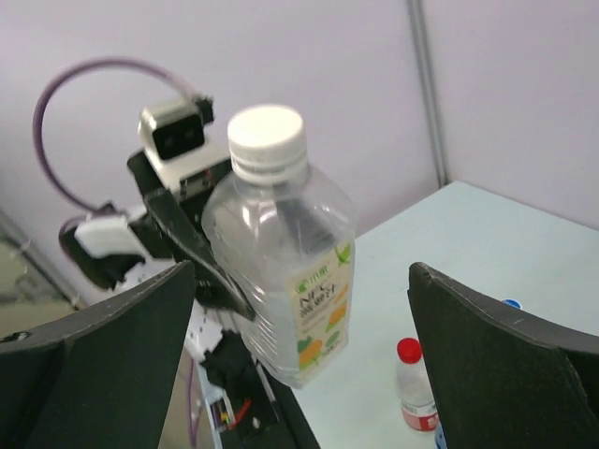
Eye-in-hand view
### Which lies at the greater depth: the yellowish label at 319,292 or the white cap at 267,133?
yellowish label

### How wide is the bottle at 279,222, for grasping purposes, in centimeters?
9

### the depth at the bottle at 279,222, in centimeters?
19

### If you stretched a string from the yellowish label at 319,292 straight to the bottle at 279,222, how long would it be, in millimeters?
57

